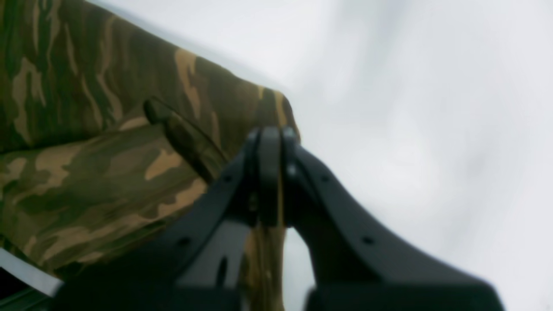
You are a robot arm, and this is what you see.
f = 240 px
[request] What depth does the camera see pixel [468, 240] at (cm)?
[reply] 16.5 cm
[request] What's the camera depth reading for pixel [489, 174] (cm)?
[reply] 16.2 cm
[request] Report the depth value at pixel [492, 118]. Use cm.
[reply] 15.9 cm
